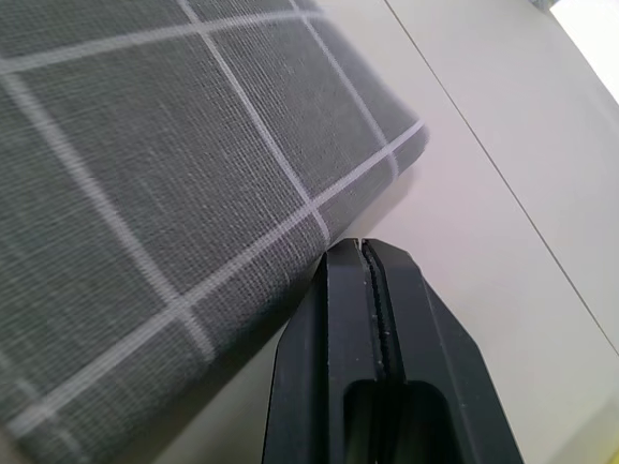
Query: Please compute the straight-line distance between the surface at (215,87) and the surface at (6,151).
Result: 36 mm
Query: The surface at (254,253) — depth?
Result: 77 mm
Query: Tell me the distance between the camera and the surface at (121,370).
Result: 62 mm
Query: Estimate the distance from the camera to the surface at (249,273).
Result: 75 mm
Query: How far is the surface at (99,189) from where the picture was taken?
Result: 67 mm
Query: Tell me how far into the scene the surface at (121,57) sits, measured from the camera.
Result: 74 mm
